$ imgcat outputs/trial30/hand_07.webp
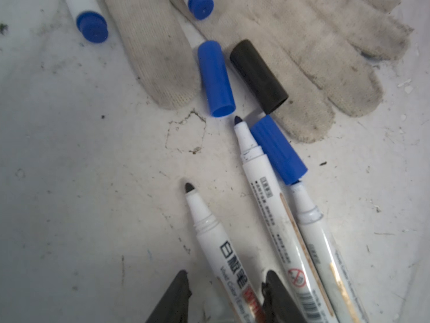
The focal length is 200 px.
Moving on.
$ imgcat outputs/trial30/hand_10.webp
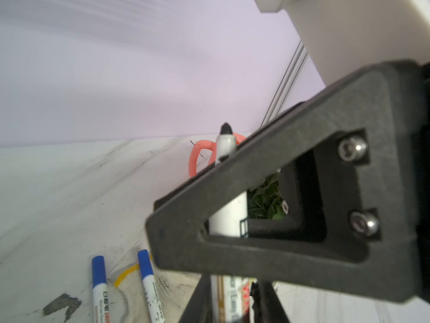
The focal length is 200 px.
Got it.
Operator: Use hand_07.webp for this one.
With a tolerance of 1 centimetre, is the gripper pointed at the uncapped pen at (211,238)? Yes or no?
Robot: no
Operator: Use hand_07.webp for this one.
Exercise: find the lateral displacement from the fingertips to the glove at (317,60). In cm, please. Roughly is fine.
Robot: 5 right
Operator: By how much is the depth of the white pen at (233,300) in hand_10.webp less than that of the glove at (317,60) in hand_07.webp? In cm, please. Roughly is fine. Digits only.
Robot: 4
